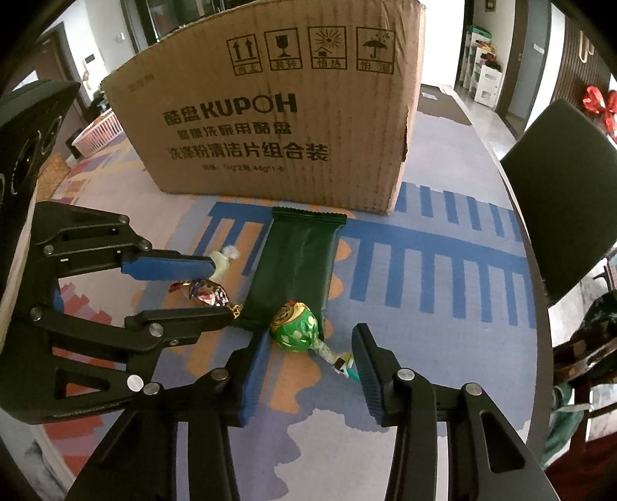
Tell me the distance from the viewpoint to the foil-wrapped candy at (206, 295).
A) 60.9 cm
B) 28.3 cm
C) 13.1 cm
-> C) 13.1 cm
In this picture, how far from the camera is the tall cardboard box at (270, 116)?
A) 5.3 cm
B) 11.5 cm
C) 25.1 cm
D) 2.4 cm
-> B) 11.5 cm
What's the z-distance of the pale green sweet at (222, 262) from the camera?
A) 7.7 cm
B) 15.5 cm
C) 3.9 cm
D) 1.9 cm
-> B) 15.5 cm
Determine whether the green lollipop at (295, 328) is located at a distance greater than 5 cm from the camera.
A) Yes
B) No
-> A) Yes
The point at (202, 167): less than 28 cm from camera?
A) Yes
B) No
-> A) Yes
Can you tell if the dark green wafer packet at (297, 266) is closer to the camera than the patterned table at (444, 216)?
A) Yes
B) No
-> A) Yes
